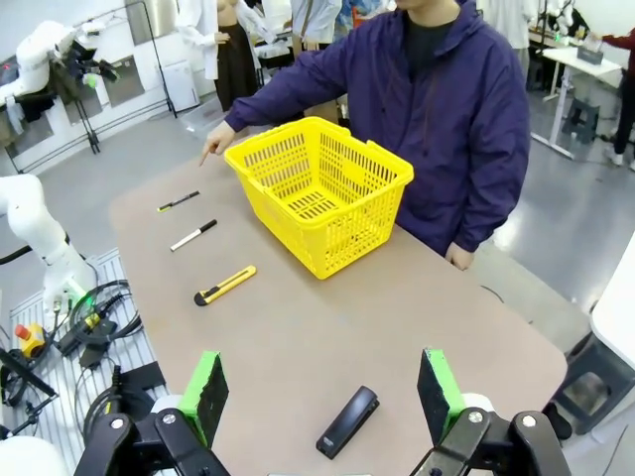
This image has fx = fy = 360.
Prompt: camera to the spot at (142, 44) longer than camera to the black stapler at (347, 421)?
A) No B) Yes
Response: B) Yes

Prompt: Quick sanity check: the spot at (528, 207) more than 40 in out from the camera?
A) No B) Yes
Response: B) Yes

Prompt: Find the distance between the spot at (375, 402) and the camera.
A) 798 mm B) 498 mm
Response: B) 498 mm

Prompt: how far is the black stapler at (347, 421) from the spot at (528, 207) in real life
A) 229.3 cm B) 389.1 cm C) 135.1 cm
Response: A) 229.3 cm

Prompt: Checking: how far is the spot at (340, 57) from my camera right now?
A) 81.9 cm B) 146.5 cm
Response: A) 81.9 cm

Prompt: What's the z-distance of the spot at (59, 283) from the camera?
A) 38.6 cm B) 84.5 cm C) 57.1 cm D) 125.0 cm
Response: B) 84.5 cm

